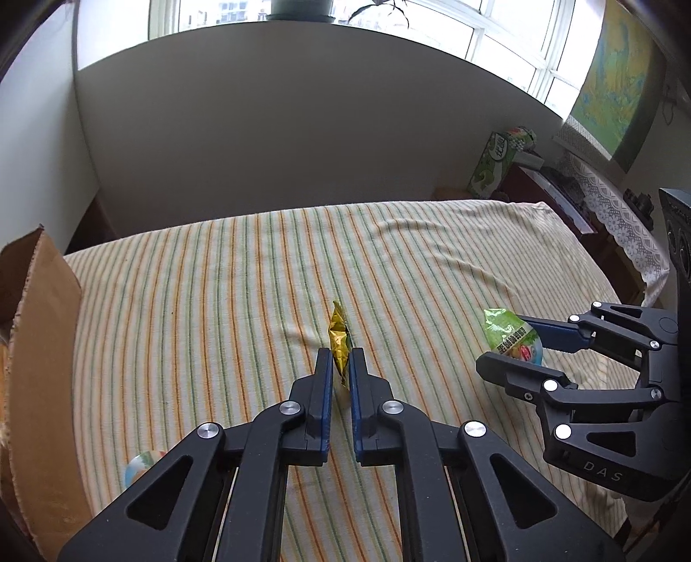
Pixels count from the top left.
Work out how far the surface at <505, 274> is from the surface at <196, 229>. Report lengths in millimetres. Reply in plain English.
The surface at <196, 229> lies at a distance from the surface at <505, 274> of about 257 millimetres.
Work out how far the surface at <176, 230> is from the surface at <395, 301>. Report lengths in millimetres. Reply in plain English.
The surface at <395, 301> lies at a distance from the surface at <176, 230> of about 171 millimetres.
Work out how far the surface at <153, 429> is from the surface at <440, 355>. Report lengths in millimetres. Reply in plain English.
The surface at <440, 355> lies at a distance from the surface at <153, 429> of about 166 millimetres.
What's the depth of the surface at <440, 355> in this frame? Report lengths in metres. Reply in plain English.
Measured from the camera, the surface at <440, 355> is 0.148 metres away.
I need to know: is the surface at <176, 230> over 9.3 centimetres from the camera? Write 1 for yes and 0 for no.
1
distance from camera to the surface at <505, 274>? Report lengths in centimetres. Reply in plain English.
In this image, the depth of the surface at <505, 274> is roughly 20.2 centimetres.
